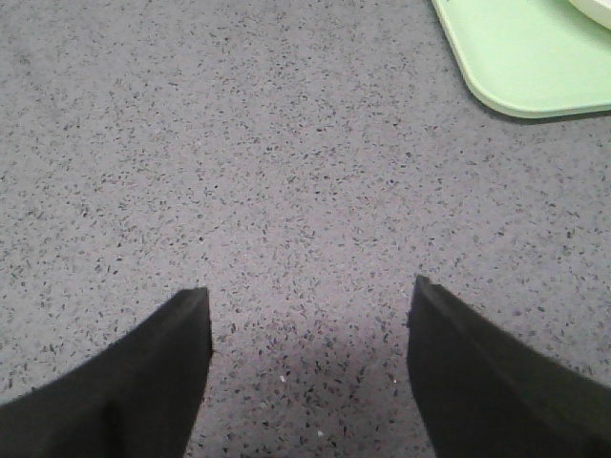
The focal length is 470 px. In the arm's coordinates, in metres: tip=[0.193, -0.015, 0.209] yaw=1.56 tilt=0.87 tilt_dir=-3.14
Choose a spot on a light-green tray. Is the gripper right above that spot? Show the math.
Light-green tray: pixel (533, 57)
Spot straight below the gripper: (300, 399)
Offset right in the image ≈ 0.143 m
Offset up in the image ≈ 0.206 m
Image right, in the arm's axes = (cos(yaw), sin(yaw)) = (cos(1.56), sin(1.56)) = (0.011, 1.000)
Image up, in the arm's axes = (-sin(yaw), cos(yaw)) = (-1.000, 0.011)
Move = offset right × image right + offset up × image up = 0.143 × (0.011, 1.000) + 0.206 × (-1.000, 0.011) = (-0.204, 0.145) m
New position = tip + move = (0.193, -0.015) + (-0.204, 0.145) = (-0.011, 0.130) m
Distance to move = √((-0.204)² + 0.145²) = 0.250 m
Lined up (within 0.02 m)? 0.250 ≥ 0.02, so no
